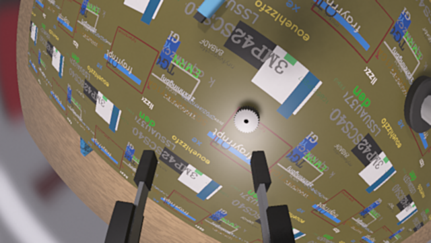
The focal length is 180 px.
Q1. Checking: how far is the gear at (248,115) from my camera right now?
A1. 0.228 meters

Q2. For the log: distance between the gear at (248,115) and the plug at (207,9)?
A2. 0.143 meters

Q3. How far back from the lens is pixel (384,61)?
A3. 0.152 meters

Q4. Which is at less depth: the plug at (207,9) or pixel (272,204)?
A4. The plug at (207,9)

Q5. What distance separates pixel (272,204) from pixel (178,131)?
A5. 0.223 meters

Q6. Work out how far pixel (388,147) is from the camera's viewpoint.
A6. 0.191 meters

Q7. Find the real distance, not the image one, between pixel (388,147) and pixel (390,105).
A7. 0.076 meters

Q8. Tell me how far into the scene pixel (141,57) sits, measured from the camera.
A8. 0.255 meters

